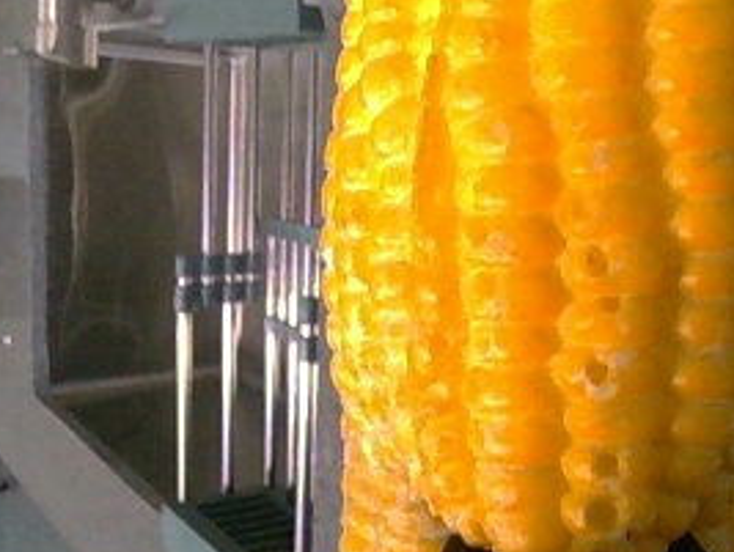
The spot at (x=130, y=490) is at a depth of 84.7 cm.
Behind the spot at (x=295, y=86), at a greater camera distance, sits the spot at (x=59, y=512), by 47.3 cm.
From the lens, the spot at (x=471, y=352) is about 8.5 cm away.
Relative to the camera, the spot at (x=490, y=254) sits at a depth of 8.4 cm.
A string stretched from the spot at (x=471, y=352) to the spot at (x=570, y=547) would measure 1.7 cm.
The spot at (x=628, y=303) appears at a camera distance of 8.2 cm.
The distance between the lens and the spot at (x=570, y=547) is 8.2 cm.
